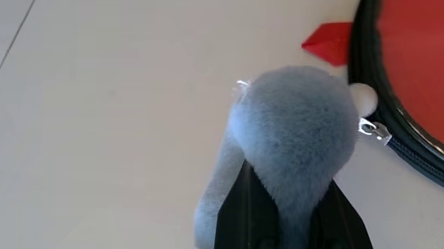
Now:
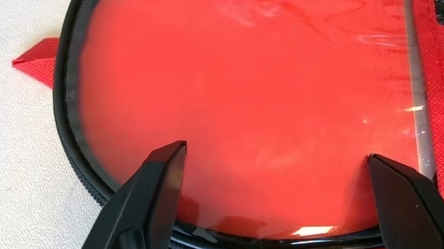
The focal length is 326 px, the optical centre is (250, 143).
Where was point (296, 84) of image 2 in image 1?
out of view
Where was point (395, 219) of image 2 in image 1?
on the gripper
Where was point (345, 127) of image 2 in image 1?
out of view
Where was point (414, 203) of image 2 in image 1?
on the gripper
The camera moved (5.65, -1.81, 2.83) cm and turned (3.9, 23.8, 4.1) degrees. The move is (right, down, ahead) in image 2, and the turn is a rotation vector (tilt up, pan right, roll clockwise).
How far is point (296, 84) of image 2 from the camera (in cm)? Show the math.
Match in image 1: out of view, so can't triangulate
Estimated depth ≈ 15.0 cm
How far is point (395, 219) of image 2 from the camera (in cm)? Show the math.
Match in image 1: it moves with the camera, so can't triangulate
Estimated depth ≈ 10.3 cm
